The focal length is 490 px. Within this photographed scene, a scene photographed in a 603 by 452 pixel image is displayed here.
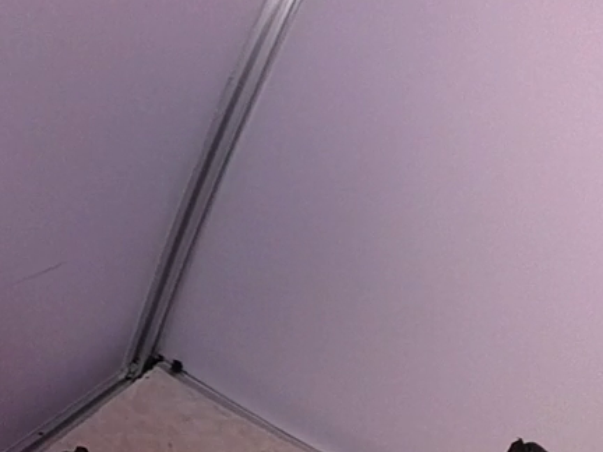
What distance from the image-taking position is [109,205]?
43.6 centimetres

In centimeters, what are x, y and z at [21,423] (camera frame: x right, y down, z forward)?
(-28.8, 20.2, 42.3)

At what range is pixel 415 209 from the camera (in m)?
0.547

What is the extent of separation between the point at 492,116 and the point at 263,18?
281 millimetres

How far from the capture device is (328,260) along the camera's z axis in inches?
22.82

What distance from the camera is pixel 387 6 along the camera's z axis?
1.709 ft

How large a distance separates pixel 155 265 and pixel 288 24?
0.334 m

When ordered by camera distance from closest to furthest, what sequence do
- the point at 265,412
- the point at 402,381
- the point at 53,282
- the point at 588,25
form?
the point at 53,282 → the point at 588,25 → the point at 402,381 → the point at 265,412

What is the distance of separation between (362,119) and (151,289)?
0.335m

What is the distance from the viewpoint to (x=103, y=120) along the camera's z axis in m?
0.371

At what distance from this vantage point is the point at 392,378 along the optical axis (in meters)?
0.580

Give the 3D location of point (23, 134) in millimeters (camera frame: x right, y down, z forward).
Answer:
(-186, -62, 290)

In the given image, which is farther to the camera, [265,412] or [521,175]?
[265,412]

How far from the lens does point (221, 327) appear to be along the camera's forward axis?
0.628 meters

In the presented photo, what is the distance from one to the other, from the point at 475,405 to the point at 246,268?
0.334 m

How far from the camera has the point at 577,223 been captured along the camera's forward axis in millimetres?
503

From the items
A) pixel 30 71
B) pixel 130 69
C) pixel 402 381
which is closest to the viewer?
pixel 30 71

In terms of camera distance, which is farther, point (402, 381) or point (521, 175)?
point (402, 381)

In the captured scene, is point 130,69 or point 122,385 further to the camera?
point 122,385

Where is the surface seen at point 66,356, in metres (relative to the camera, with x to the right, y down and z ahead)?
(-0.249, 0.138, 0.470)

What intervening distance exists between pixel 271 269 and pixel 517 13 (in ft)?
1.383

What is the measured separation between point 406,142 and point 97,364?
1.474 feet

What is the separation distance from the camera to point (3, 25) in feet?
0.758
